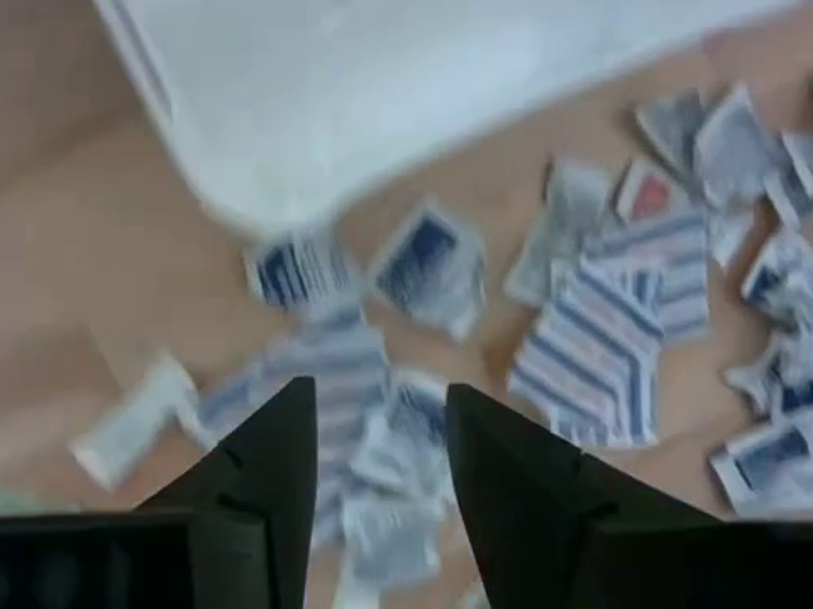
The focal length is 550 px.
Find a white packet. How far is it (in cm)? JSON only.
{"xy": [109, 450], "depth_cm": 22.0}
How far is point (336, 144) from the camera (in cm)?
21.2
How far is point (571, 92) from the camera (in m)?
0.23
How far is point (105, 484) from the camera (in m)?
0.23
